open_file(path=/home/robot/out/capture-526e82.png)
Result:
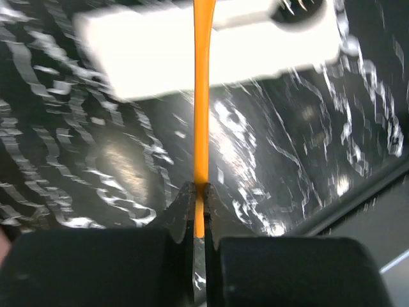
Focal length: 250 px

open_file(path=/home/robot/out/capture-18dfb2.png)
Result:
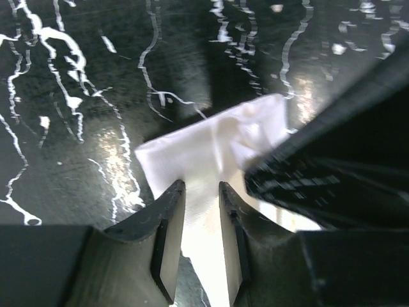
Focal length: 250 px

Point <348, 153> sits 6.6 cm from the camera.
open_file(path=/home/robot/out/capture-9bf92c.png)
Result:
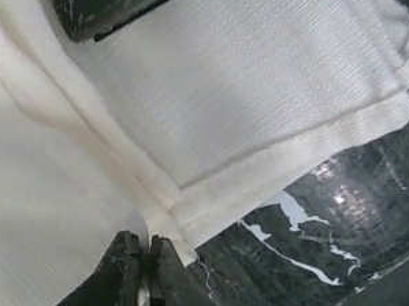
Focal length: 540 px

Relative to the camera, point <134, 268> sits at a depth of 11.4 cm.
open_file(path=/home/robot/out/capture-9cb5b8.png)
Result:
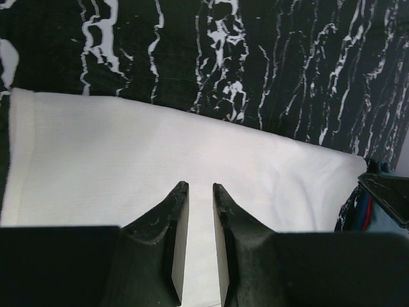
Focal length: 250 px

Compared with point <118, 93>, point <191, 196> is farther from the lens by 6.4 cm.
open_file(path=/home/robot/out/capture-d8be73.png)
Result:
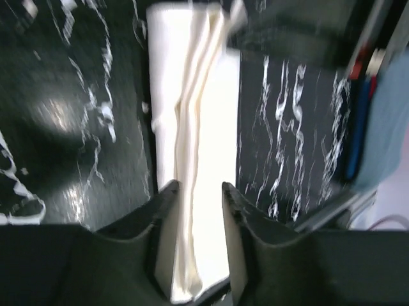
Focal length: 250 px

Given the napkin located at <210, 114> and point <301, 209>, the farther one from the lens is point <301, 209>.
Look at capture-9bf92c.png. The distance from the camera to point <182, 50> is 15.8 cm.
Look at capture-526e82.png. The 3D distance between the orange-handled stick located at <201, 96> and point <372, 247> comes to 40.6 cm.
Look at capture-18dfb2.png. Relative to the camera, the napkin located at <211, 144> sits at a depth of 15.6 cm.
